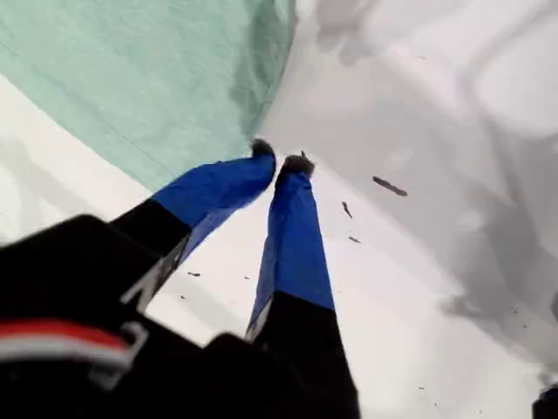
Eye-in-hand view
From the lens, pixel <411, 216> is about 9.2 inches away.
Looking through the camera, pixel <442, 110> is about 7.7 inches away.
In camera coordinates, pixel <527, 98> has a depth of 6.9 inches.
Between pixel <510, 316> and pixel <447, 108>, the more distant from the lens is pixel <510, 316>.
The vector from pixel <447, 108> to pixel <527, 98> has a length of 1.2 inches.
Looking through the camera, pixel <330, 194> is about 9.8 inches away.
